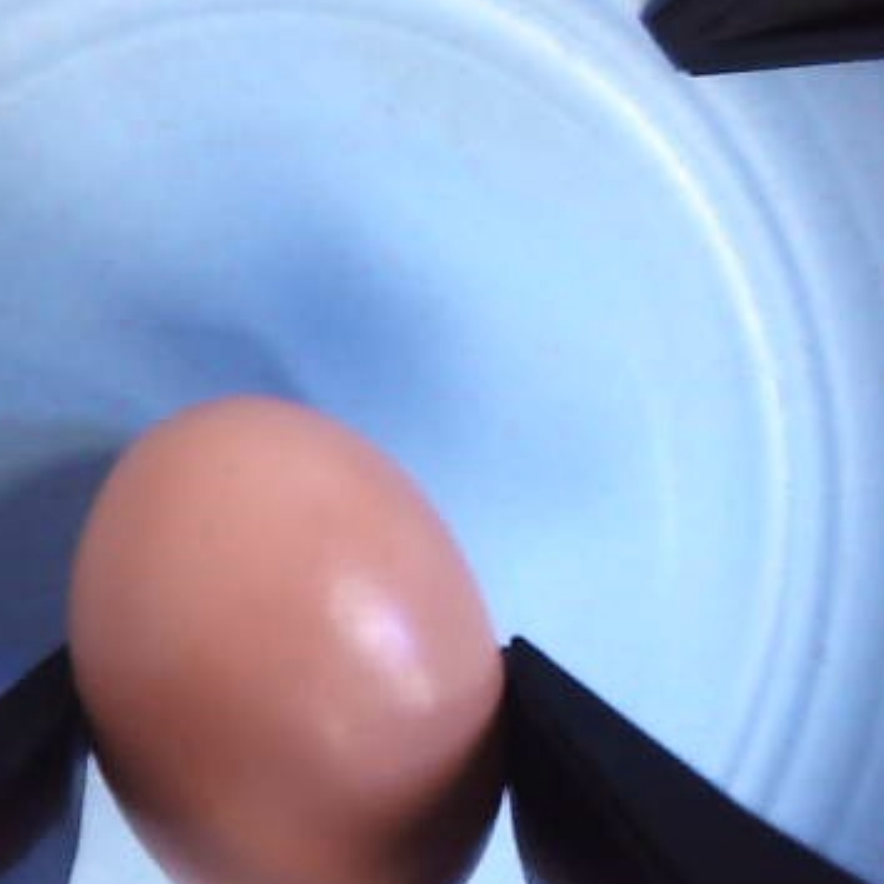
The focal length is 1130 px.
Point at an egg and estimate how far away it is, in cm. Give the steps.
Location: (288, 660)
Edge pixels: (95, 740), (486, 610)
Size in the image = sqrt((486 - 95)^2 + (740 - 610)^2) = 412 px
Actual size ≈ 4.0 cm
Distance = focal length * actual size / size in the image = 1130 * 4.0 / 412 = 11.0 cm
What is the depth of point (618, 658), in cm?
16.7
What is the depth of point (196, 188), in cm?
13.5
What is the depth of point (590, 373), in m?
0.160
